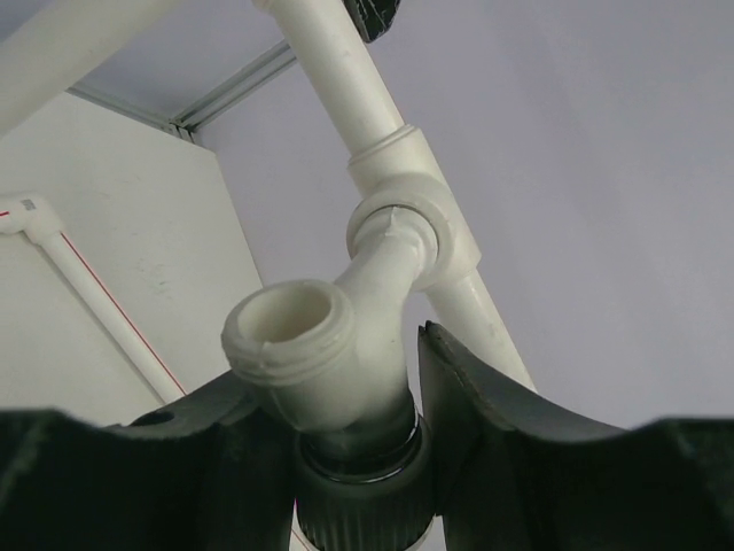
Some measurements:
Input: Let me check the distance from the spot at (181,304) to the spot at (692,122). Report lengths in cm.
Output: 69.2 centimetres.
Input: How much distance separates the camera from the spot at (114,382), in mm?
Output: 453 millimetres.
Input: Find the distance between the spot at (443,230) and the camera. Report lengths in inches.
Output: 6.3 inches.
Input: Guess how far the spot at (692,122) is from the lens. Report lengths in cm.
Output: 55.7 centimetres.
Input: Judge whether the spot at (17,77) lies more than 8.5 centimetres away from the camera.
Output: Yes.
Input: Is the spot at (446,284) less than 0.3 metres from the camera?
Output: Yes.
